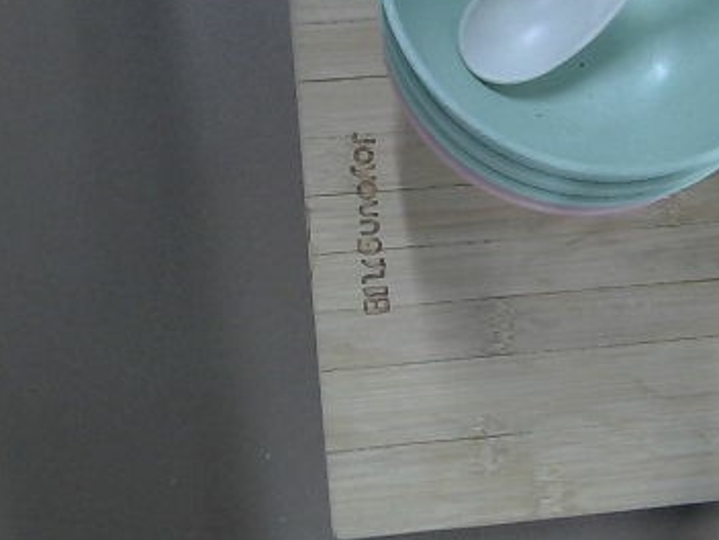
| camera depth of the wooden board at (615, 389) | 14.1 inches. |
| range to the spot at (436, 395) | 14.2 inches. |
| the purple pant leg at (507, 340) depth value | Purple pant leg not found. |
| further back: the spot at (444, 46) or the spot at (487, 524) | The spot at (487, 524). |
